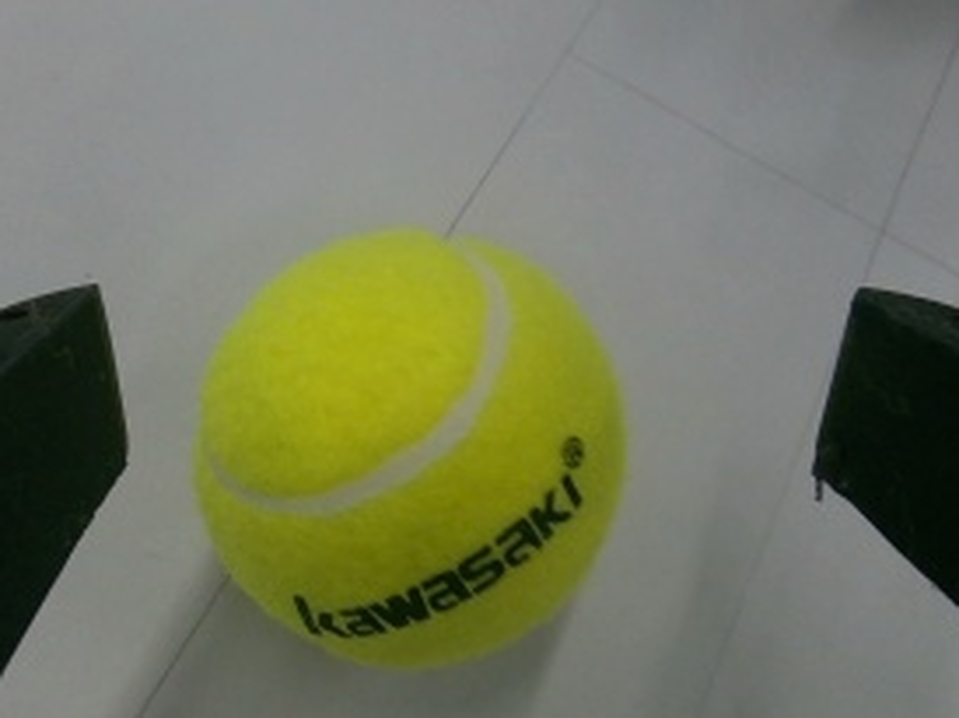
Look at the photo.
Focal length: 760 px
Query: depth of the tennis ball at (411, 460)
Result: 9.0 centimetres
Query: Does a 3.3 centimetres opening suffice to grasp the tennis ball at (411, 460) across its width? Write 1 for yes and 0 for no.
Result: 0
